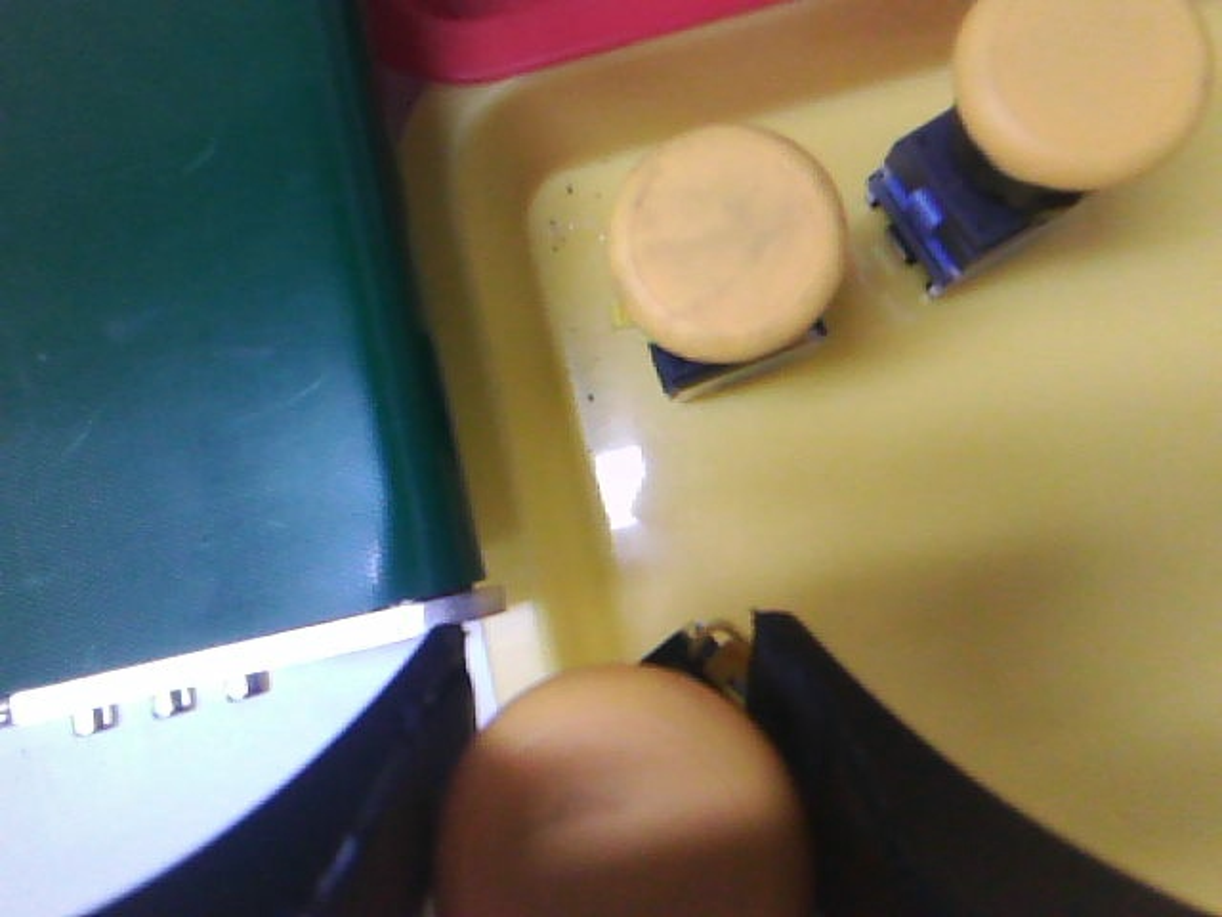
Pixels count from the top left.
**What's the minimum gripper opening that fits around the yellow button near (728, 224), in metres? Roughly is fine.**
0.04 metres

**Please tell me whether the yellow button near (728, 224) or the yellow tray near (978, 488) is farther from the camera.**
the yellow tray

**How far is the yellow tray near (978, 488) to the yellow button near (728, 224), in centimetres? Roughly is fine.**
10 centimetres

